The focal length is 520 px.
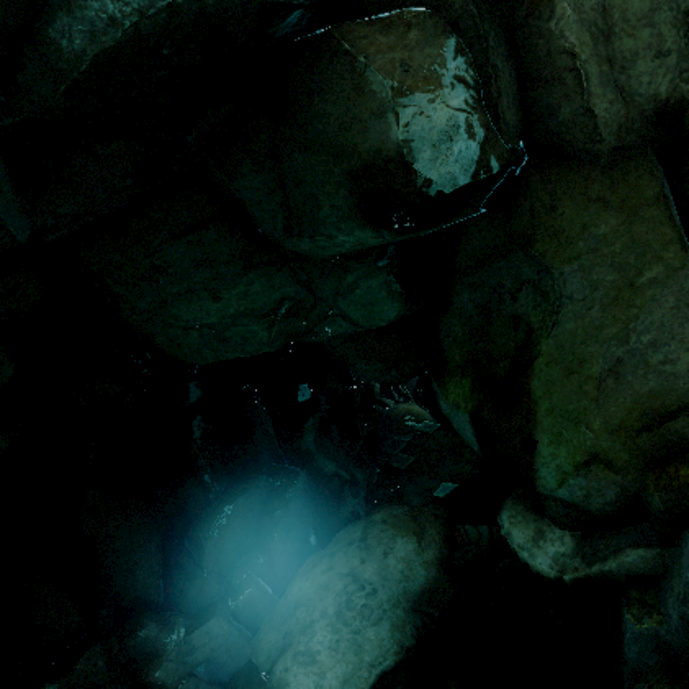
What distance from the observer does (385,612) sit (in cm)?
1170

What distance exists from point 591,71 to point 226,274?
7.42m

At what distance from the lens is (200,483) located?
67.1ft

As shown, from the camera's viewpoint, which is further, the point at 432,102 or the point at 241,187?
the point at 241,187

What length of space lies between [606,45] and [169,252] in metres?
8.47

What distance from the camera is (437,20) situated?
755 cm

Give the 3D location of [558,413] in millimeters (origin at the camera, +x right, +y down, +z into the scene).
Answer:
(3516, 1144, 8617)

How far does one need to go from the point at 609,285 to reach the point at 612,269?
0.25 m

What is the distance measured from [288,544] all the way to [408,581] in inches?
392

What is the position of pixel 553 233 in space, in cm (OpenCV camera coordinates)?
(334, -176, 845)

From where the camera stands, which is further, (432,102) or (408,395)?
(408,395)

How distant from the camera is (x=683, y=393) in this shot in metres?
8.11

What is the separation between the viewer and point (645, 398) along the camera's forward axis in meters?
8.26

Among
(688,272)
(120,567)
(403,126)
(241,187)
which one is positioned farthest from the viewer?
(120,567)

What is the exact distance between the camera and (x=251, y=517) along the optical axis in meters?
20.7

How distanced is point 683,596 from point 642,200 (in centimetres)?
567

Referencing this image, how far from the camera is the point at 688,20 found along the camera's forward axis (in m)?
7.90

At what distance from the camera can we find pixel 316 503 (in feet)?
72.3

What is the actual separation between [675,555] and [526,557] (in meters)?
2.38

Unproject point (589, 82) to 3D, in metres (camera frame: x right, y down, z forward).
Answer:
(3.61, -3.84, 7.86)

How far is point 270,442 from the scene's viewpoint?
71.9 ft

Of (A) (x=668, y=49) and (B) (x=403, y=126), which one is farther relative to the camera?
(A) (x=668, y=49)

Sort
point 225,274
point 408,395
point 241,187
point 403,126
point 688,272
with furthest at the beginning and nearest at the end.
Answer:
point 408,395 → point 225,274 → point 241,187 → point 688,272 → point 403,126
